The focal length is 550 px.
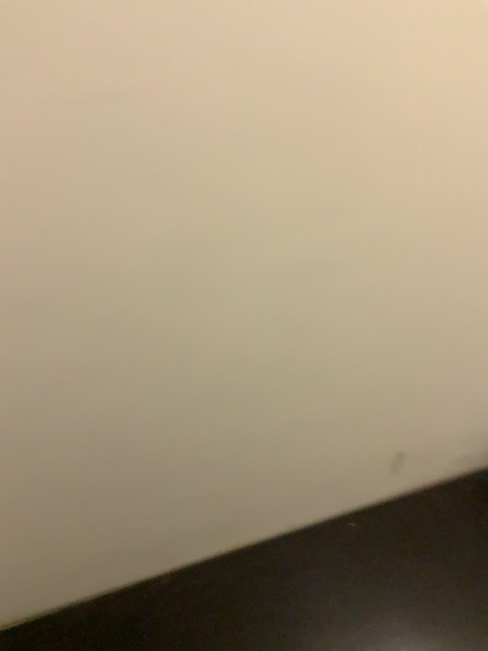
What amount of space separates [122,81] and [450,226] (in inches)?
19.1

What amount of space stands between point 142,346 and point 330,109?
0.38 meters

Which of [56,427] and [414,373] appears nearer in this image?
[56,427]

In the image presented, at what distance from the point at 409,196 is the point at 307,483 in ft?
2.18

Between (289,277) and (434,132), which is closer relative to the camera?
(434,132)

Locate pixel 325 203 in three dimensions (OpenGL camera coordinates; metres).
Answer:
(0.10, 0.14, -0.68)

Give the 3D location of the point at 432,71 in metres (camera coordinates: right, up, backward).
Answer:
(0.21, 0.27, -0.60)

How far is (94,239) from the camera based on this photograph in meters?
0.62

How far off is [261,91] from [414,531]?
1026mm

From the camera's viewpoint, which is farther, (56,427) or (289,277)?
(56,427)

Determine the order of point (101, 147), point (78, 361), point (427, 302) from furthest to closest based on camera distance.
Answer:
point (427, 302)
point (78, 361)
point (101, 147)

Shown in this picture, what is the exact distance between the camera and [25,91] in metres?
0.50

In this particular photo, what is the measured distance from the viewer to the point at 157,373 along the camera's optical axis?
0.79 metres

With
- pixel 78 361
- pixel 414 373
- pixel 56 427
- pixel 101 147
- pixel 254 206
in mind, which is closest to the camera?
pixel 101 147

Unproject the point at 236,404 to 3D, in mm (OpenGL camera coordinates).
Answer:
(-11, -140, -891)

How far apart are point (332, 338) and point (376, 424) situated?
0.98 ft

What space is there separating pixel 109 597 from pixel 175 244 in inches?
34.8

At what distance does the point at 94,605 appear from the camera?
116 cm

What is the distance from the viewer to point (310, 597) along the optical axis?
44.6 inches

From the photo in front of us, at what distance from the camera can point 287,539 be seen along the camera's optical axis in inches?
48.3

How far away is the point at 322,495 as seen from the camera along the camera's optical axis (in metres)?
1.19

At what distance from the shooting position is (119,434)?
2.80 ft

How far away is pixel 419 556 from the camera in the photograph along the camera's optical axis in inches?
46.2
